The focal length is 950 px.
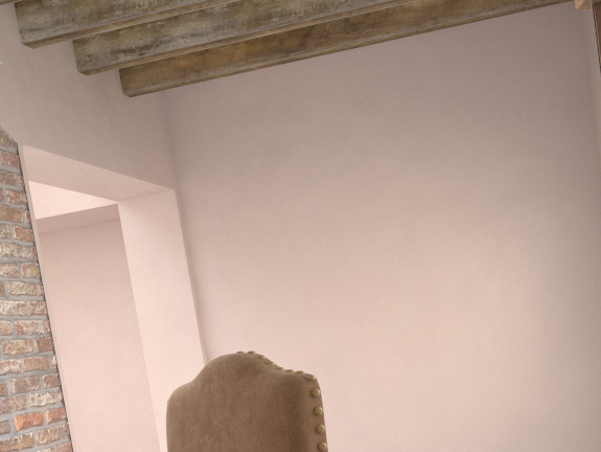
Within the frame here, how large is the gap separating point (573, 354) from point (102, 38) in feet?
10.1

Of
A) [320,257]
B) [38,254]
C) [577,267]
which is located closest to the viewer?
[38,254]

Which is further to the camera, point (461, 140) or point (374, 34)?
point (461, 140)

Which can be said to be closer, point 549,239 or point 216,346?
point 549,239

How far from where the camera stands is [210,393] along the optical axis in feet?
6.14

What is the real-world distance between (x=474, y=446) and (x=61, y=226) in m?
3.25

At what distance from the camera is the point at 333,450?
18.9 feet

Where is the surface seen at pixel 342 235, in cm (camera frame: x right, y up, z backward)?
(25, -7, -585)

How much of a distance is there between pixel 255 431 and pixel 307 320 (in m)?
4.14

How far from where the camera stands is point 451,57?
577 centimetres

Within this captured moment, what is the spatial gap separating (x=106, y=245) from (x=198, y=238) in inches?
45.5

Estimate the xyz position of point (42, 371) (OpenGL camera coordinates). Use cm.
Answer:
(-110, -62, -403)

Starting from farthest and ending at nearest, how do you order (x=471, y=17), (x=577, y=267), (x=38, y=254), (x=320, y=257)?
(x=320, y=257) → (x=577, y=267) → (x=471, y=17) → (x=38, y=254)

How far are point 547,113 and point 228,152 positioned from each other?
1917mm

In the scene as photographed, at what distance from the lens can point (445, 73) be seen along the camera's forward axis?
5.77 meters

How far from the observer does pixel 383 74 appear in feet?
19.2

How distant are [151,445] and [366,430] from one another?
185 cm

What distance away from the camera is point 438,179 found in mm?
5733

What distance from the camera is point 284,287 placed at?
591cm

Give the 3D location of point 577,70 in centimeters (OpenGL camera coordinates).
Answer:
(157, 86, -559)

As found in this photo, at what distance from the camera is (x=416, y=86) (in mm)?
5804

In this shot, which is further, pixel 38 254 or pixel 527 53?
pixel 527 53

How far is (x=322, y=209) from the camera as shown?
5.89m
